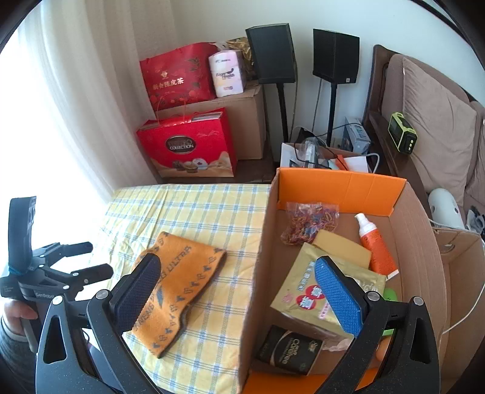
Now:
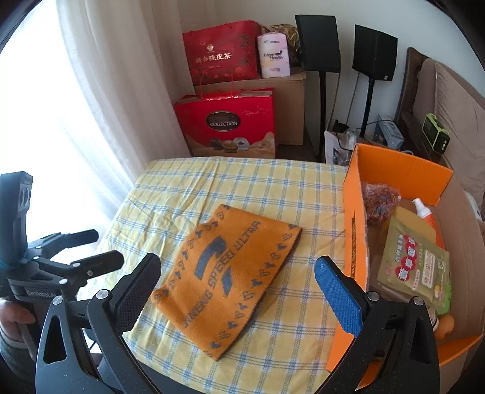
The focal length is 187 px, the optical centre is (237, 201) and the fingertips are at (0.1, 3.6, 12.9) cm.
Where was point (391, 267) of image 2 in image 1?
[292, 296]
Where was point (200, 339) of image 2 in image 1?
[145, 340]
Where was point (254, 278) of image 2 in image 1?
[179, 295]
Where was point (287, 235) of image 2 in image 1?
[212, 258]
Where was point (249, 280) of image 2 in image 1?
[174, 296]
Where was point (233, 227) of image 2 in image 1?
[170, 251]
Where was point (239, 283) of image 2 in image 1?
[167, 298]
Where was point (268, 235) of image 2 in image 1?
[196, 258]
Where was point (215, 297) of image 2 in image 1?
[156, 308]
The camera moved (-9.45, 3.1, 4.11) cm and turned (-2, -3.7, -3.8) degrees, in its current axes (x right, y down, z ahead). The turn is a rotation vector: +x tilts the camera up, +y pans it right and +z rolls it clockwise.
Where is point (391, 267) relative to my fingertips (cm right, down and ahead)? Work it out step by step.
Match in image 1: (292, 296)
Lens distortion: too large to triangulate
Estimated depth: about 13.3 cm
Right of the camera: about 15.6 cm
Down from the camera: about 6.8 cm
From the fingertips = (right, down, depth) - fingertips = (15.6, 6.8, 13.3) - (0.1, 3.6, 12.9) = (15.5, 3.2, 0.4) cm
If I closed now, would that point be between the fingertips? no
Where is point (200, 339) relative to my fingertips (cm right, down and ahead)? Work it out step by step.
Match in image 1: (145, 340)
Lens distortion: too large to triangulate
Estimated depth: about 17.2 cm
Right of the camera: about -4.4 cm
Down from the camera: about 16.2 cm
From the fingertips = (right, down, depth) - fingertips = (-4.4, 16.2, 17.2) - (0.1, 3.6, 12.9) = (-4.5, 12.6, 4.3) cm
If I closed now, would that point be between the fingertips? no
